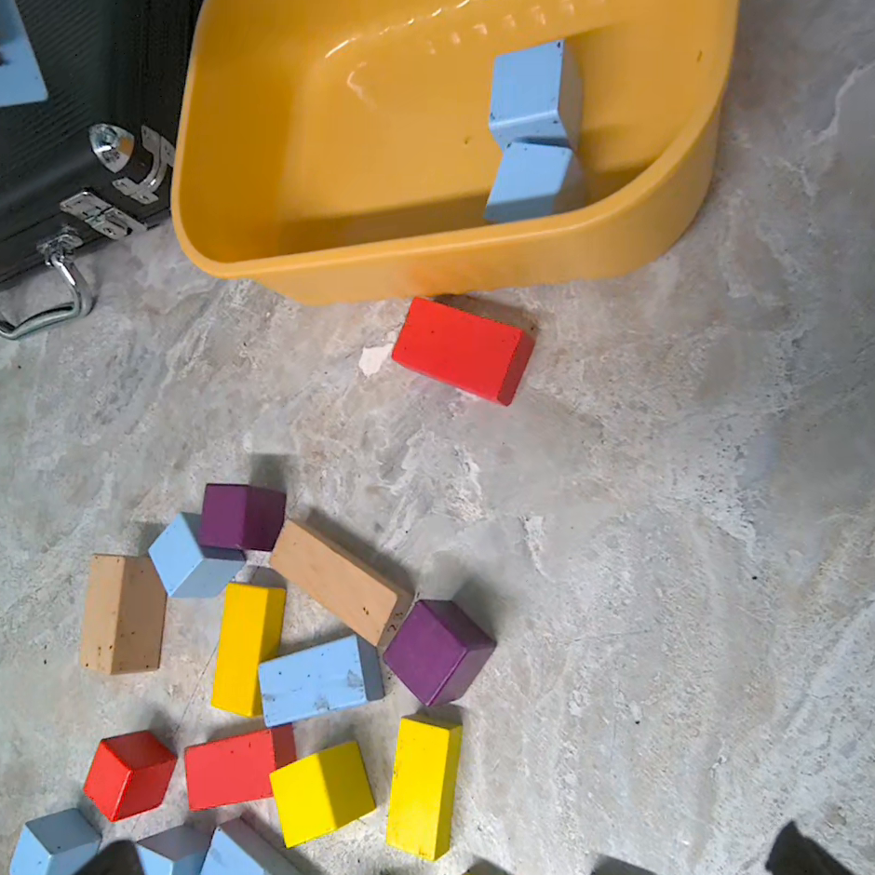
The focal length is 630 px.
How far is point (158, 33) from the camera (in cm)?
36.9
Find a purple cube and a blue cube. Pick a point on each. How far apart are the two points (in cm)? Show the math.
Purple cube: pixel (244, 510), depth ≈ 30.6 cm
Blue cube: pixel (58, 843), depth ≈ 34.1 cm
Difference in the image plane ≈ 20.3 cm
Depth difference = 34.1 - 30.6 = 3.5 cm
Total distance = √(difference in the image plane² + depth difference²) = √(20.3² + 3.5²) = 20.6 cm
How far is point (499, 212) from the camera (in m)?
0.261
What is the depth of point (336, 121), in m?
0.343
